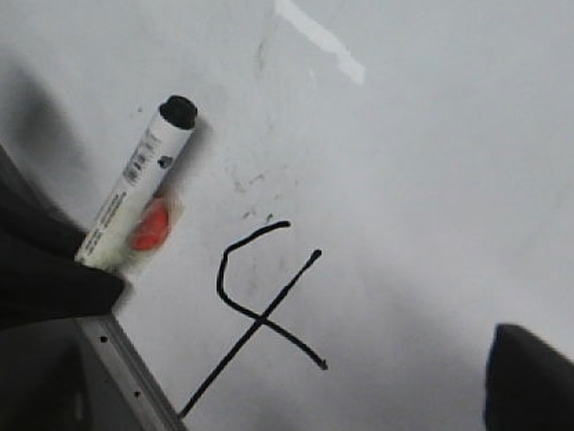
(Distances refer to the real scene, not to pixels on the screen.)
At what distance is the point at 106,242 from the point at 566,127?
189 millimetres

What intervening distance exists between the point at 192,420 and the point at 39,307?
0.272 feet

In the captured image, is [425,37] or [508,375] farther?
[425,37]

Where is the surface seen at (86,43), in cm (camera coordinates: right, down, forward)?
(-10.0, -8.5, 33.6)

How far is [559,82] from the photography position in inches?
8.38

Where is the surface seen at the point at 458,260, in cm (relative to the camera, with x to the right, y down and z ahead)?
(5.9, 1.5, 23.2)

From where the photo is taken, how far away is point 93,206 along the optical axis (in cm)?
33.4

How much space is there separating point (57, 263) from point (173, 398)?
8.1 cm

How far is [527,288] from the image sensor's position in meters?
0.220

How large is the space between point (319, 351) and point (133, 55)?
0.162 m

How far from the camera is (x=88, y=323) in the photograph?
331 millimetres

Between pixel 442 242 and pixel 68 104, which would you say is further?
pixel 68 104

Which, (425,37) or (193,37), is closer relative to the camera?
(425,37)

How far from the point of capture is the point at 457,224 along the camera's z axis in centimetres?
23.2

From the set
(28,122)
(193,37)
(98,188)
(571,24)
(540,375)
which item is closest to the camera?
(540,375)

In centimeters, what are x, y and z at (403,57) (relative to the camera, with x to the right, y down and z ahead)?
(4.2, -5.7, 24.2)

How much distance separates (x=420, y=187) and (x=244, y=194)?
7.8cm

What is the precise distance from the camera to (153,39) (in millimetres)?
309

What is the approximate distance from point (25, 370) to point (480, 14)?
0.613 ft

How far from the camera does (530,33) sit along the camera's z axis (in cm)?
21.7

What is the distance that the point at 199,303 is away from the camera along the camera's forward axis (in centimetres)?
29.6

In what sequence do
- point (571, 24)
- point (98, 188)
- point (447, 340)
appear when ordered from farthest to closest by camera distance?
point (98, 188) → point (447, 340) → point (571, 24)

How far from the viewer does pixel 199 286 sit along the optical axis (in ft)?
0.971
